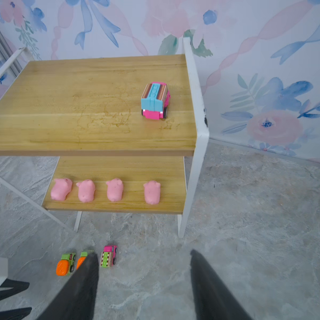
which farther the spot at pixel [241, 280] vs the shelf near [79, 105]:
the spot at pixel [241, 280]
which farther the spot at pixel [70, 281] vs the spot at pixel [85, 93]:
the spot at pixel [85, 93]
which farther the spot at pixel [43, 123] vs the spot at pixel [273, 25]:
the spot at pixel [273, 25]
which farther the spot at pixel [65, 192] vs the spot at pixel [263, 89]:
the spot at pixel [263, 89]
